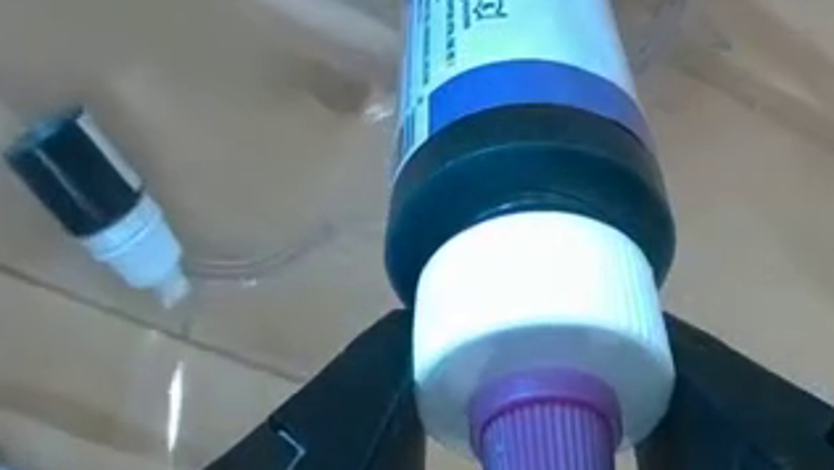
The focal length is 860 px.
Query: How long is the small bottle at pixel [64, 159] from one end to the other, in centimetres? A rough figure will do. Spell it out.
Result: Five centimetres.
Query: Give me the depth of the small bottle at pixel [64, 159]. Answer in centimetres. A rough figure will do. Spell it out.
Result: Eighteen centimetres.
